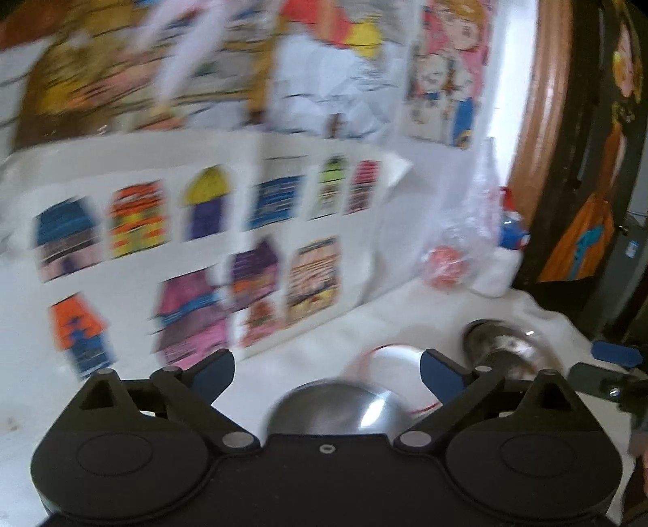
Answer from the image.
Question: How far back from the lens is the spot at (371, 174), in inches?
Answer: Depth: 12.5 in.

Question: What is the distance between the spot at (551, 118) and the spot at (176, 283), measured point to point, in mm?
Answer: Around 648 mm.

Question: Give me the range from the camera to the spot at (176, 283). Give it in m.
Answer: Its depth is about 0.217 m.

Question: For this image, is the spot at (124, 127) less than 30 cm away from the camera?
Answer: yep

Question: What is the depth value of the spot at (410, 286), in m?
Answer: About 0.490 m from the camera.

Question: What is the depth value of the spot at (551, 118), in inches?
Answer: It's roughly 15.5 in from the lens.

